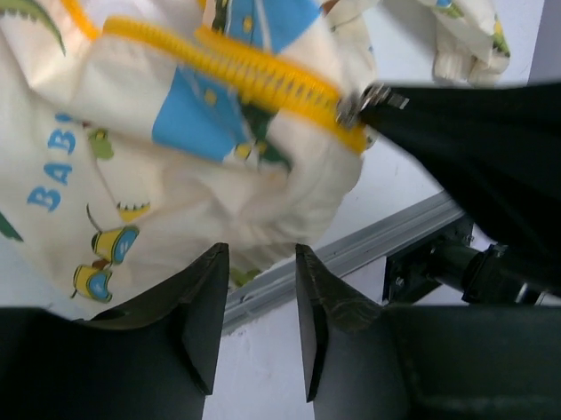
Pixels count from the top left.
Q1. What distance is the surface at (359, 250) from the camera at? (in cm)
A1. 41.4 cm

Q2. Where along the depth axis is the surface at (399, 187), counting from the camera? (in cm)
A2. 42.5 cm

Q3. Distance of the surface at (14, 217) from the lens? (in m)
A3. 0.179 m

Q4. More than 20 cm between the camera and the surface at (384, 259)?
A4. yep

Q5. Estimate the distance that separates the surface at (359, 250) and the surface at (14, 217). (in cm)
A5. 33.4 cm

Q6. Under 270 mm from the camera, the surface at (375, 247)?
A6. nope

